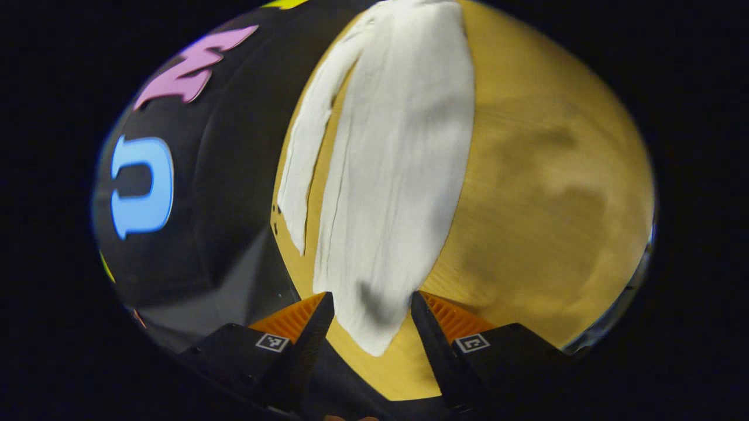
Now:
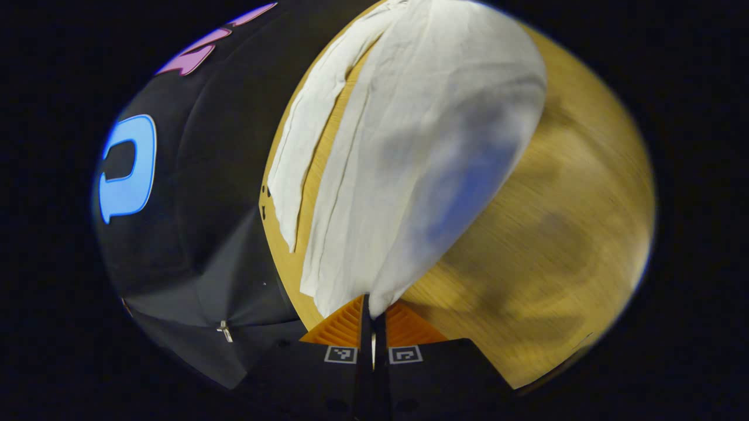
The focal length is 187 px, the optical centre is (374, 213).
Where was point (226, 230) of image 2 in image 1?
[241, 246]
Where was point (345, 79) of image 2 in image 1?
[331, 107]
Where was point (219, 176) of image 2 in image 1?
[232, 197]
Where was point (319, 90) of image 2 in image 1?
[312, 117]
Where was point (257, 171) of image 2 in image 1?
[267, 193]
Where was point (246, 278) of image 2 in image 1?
[262, 290]
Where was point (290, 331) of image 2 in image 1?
hidden
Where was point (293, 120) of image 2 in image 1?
[294, 144]
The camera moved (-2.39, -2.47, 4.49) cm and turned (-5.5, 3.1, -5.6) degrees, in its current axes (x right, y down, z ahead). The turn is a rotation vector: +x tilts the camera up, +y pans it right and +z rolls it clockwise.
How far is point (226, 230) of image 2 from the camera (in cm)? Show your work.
Same point in image 1: (241, 246)
Lens distortion: too large to triangulate
Depth by eye ~ 44.4 cm
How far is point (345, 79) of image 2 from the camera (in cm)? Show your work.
Same point in image 1: (331, 107)
Lens distortion: too large to triangulate
Depth by eye ~ 17.3 cm
